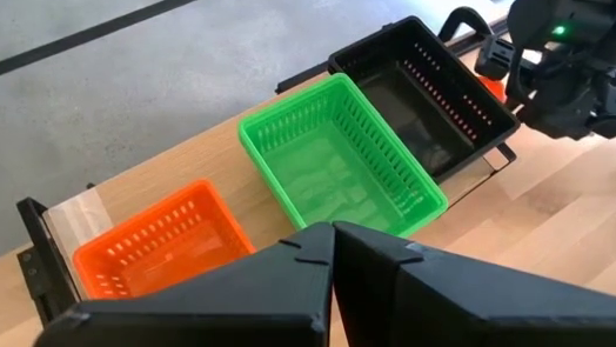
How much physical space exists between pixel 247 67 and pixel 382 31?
1289 millimetres

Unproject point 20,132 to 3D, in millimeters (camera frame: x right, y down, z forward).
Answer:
(-1066, -152, 1357)

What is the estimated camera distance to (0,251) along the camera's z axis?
3.866 feet

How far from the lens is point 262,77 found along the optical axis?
1596 millimetres

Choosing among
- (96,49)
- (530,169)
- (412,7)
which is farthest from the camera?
(412,7)

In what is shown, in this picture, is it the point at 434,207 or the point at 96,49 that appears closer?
the point at 434,207

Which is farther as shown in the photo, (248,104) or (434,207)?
(248,104)

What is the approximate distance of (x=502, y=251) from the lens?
0.54 metres

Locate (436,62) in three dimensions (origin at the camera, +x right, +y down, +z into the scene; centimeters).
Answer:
(13.6, -11.7, 41.0)

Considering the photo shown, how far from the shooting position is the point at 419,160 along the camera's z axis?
401mm

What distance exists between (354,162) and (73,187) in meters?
1.27

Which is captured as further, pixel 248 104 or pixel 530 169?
pixel 248 104

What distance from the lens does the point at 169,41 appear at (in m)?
1.61

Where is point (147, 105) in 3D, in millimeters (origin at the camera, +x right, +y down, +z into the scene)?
(-632, -268, 1473)

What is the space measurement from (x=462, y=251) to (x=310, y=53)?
1.33m

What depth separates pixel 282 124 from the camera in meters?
0.35

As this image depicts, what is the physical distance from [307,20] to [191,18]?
0.53 metres

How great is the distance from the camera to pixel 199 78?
5.105 feet

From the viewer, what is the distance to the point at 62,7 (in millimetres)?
1621

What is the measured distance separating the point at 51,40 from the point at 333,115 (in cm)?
166.9

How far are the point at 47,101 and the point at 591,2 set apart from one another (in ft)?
5.45

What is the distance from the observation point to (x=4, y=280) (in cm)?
43.7

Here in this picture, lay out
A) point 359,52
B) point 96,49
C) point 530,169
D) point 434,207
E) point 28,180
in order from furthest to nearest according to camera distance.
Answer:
point 96,49
point 28,180
point 530,169
point 359,52
point 434,207
